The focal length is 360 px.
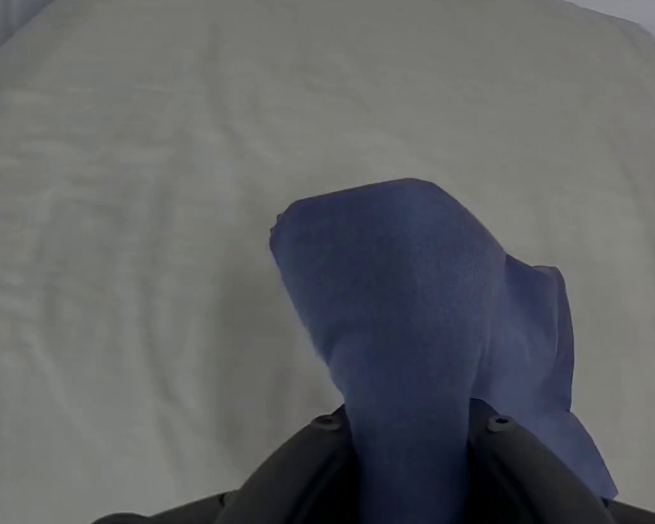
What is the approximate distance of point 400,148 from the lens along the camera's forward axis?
29.7cm

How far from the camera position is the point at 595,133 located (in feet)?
1.071

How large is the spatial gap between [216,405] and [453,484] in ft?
0.540

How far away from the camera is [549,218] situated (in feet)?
0.884

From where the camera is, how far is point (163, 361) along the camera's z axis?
217mm

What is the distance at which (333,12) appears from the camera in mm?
408

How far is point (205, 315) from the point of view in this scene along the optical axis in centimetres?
23.1

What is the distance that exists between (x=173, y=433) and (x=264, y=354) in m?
0.079

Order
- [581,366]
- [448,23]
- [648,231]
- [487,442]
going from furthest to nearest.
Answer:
[448,23] > [648,231] > [581,366] > [487,442]

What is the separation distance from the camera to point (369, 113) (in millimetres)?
314

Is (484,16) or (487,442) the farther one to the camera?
(484,16)

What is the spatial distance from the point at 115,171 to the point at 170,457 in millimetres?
227

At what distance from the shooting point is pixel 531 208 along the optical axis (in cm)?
27.3

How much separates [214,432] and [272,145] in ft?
0.721

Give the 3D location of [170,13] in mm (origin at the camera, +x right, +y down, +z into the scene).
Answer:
(-246, -339, 409)

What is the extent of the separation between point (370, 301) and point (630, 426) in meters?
0.259

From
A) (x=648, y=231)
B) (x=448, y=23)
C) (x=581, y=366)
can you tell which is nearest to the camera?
(x=581, y=366)

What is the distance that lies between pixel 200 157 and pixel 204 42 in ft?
0.628

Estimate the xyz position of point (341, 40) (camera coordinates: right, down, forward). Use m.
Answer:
(0.004, -0.257, 0.371)

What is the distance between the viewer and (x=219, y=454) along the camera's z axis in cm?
19.4

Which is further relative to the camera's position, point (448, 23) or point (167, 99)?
point (448, 23)

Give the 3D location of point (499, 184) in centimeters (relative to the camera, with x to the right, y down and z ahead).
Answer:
(14.8, -6.9, 28.3)
